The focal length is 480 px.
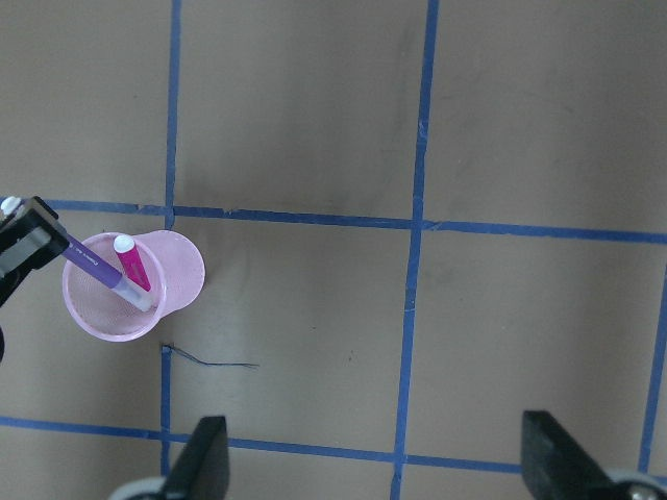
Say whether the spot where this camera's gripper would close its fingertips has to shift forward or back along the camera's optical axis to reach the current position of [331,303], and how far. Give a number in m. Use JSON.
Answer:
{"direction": "forward", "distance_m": 0.323}

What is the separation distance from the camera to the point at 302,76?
462 mm

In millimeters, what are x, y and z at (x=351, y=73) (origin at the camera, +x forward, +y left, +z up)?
(458, -15, 167)

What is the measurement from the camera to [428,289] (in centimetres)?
47.3

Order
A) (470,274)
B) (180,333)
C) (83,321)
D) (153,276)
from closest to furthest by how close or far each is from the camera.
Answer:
(83,321) → (153,276) → (470,274) → (180,333)

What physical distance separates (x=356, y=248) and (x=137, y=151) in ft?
0.787

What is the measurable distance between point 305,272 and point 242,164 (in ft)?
0.406

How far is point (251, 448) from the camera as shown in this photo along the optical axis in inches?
19.97

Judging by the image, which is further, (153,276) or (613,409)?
(613,409)

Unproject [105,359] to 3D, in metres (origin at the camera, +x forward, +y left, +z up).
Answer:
(0.512, 0.243, -0.116)

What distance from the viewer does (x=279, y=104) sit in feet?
1.532

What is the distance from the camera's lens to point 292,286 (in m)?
0.485

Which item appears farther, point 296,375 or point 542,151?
point 296,375

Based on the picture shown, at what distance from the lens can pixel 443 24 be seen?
1.464 ft

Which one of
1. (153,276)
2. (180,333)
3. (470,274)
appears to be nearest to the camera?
(153,276)

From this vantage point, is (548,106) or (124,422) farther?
(124,422)

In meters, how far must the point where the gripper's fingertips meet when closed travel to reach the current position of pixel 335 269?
0.322

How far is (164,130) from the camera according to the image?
0.480 meters

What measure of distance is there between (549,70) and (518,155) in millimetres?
81

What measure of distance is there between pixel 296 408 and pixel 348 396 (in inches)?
2.19

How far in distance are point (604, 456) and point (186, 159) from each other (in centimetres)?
50.7

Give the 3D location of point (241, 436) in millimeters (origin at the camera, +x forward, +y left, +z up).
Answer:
(507, 99, -196)

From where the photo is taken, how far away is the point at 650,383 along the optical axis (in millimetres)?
464

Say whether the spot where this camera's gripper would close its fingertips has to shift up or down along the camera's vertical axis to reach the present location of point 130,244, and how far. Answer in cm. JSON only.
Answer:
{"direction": "up", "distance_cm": 6.2}

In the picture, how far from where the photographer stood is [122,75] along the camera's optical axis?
18.81 inches

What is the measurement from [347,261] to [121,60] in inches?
11.74

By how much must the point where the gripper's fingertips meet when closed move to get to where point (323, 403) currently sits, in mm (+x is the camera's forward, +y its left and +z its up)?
(335, 24, -99)
